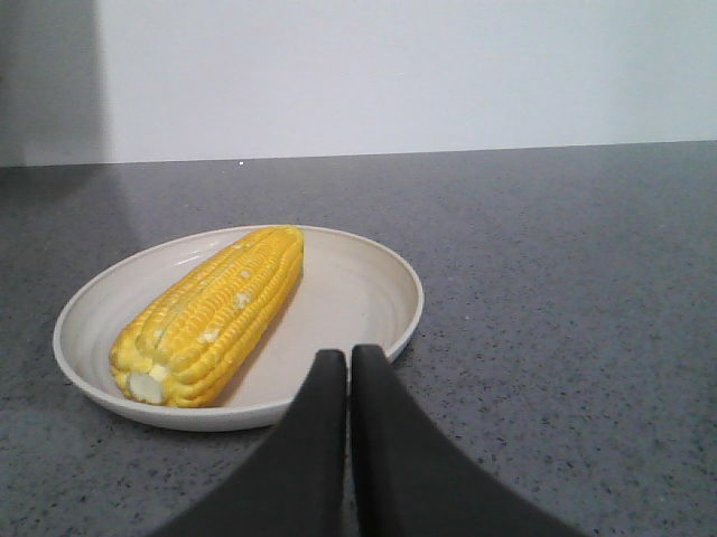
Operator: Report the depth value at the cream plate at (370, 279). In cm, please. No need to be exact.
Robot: 34 cm.
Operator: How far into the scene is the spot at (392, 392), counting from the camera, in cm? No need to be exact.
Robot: 10 cm.
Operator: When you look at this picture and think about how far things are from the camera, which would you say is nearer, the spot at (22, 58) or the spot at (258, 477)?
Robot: The spot at (258, 477).
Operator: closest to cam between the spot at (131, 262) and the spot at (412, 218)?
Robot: The spot at (131, 262).
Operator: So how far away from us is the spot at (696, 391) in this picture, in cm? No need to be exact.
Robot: 25 cm.
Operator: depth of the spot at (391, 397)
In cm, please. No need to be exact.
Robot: 9 cm.
